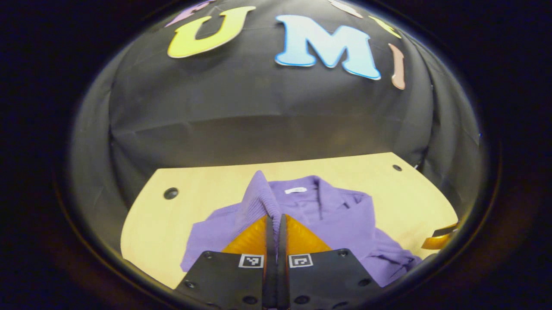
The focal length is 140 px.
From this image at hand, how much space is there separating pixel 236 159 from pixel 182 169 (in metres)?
0.218

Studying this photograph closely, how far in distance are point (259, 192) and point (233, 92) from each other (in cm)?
35.6

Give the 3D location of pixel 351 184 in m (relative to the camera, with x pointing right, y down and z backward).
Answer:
(0.237, 0.093, -0.376)

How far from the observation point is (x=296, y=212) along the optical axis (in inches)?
10.58

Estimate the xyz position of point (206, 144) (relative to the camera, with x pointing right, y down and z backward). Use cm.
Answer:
(-24.8, -5.6, -44.8)

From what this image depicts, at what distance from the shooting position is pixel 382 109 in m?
0.432

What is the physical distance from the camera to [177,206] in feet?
0.905

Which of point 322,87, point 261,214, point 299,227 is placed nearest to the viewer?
point 299,227

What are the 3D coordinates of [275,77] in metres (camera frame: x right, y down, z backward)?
(-0.001, -0.274, -0.345)

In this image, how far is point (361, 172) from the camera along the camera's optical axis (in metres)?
0.428

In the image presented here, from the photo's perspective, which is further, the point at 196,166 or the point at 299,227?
the point at 196,166

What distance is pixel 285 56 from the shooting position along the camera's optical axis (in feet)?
1.031

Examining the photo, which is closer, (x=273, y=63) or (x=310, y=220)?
(x=310, y=220)

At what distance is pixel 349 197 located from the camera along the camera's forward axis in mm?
291

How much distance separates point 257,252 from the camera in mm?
71

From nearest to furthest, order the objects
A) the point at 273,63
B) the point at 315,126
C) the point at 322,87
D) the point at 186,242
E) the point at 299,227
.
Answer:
1. the point at 299,227
2. the point at 186,242
3. the point at 273,63
4. the point at 322,87
5. the point at 315,126

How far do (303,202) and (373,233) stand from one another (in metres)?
0.183

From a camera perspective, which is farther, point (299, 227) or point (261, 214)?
point (261, 214)

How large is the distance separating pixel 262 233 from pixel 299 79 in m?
0.437

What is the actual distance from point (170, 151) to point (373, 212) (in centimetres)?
70.5

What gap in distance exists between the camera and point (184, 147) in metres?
0.445

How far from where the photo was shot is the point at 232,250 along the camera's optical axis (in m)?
0.072

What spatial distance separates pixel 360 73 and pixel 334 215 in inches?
21.25
